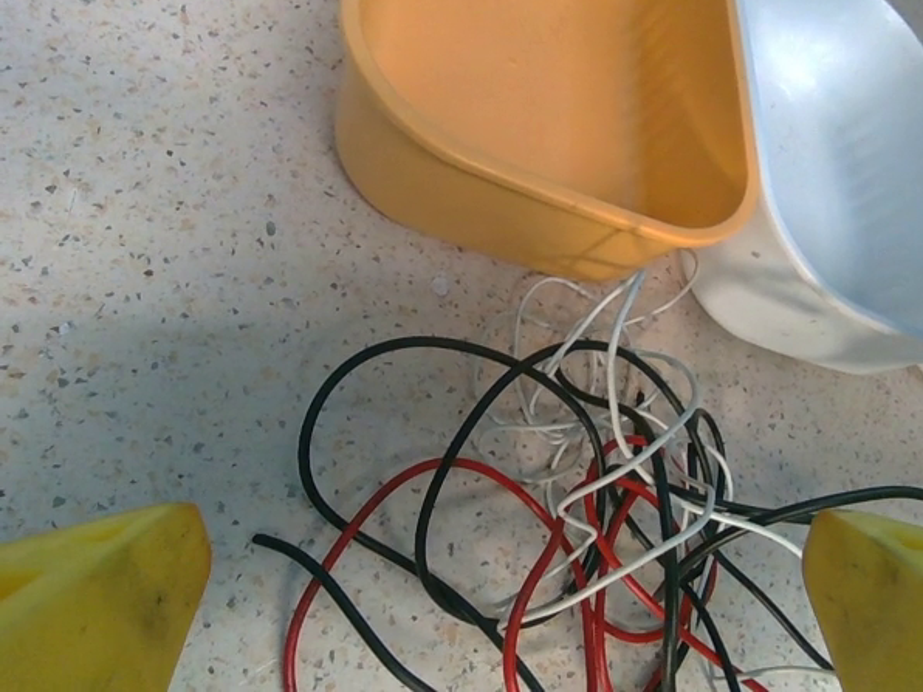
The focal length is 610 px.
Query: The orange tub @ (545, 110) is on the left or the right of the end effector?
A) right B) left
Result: A
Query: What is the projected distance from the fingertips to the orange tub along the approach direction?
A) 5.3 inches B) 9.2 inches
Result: B
